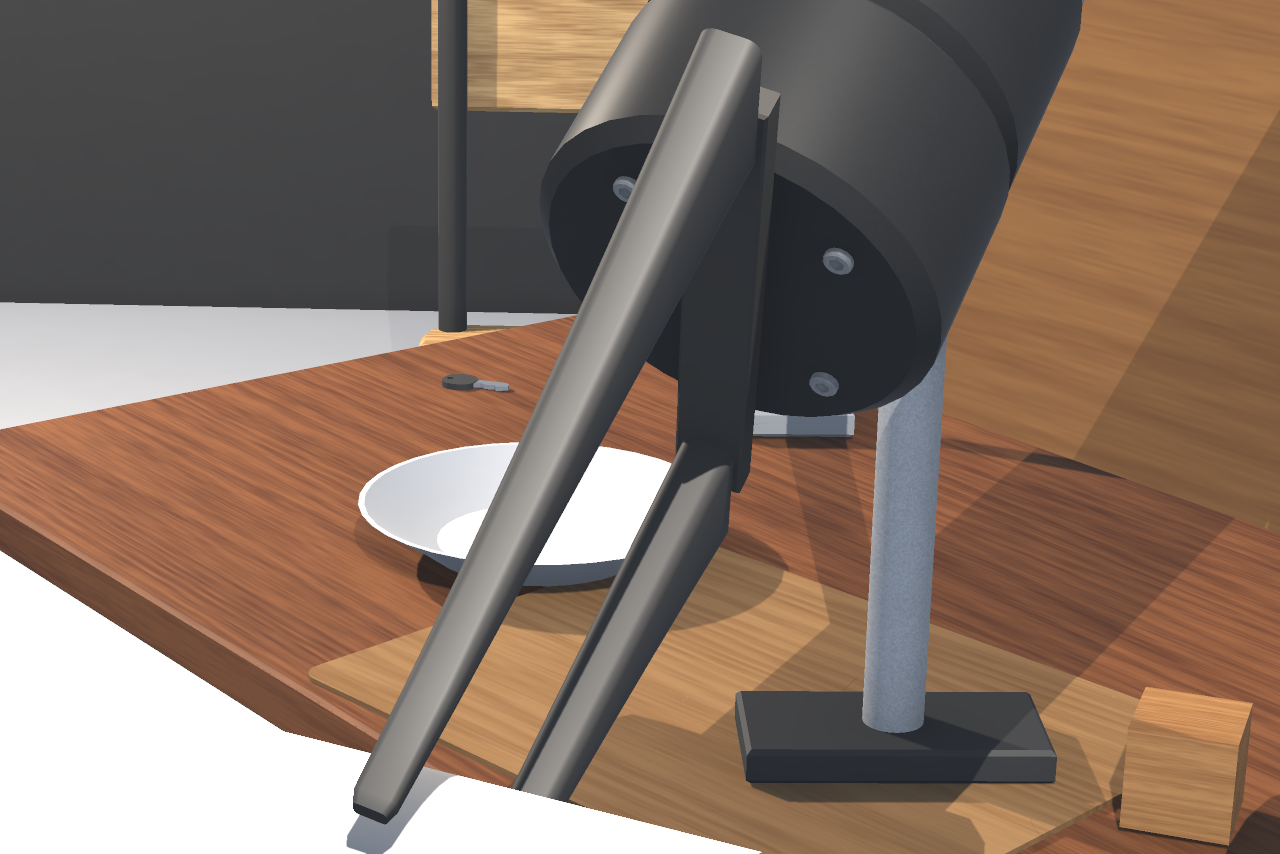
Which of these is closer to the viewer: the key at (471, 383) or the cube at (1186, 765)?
the cube
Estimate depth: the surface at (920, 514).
3.5 feet
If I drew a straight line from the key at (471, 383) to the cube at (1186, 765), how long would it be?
2.1 feet
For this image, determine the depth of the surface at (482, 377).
5.3 feet
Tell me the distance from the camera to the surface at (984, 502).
4.7 feet
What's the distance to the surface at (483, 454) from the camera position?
4.6 feet
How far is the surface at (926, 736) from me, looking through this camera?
3.6 feet
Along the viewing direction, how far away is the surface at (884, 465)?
3.5 feet
